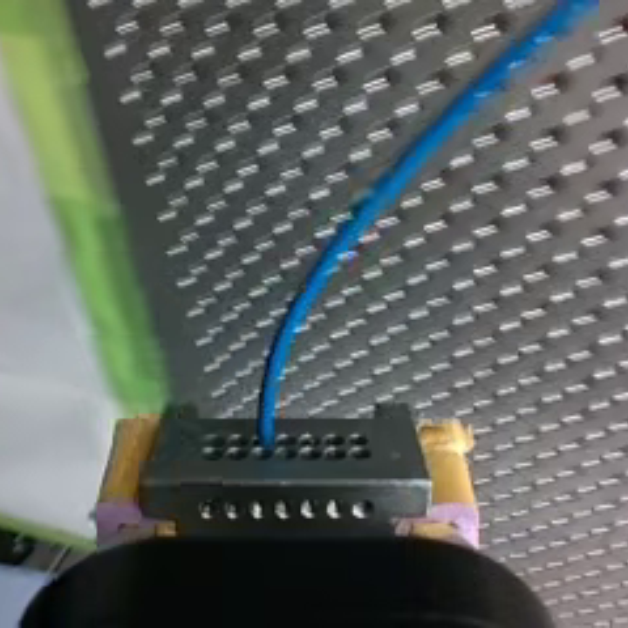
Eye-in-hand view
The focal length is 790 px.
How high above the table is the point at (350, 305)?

It's 0.0 centimetres up.

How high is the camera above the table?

The camera is at 27.1 centimetres.

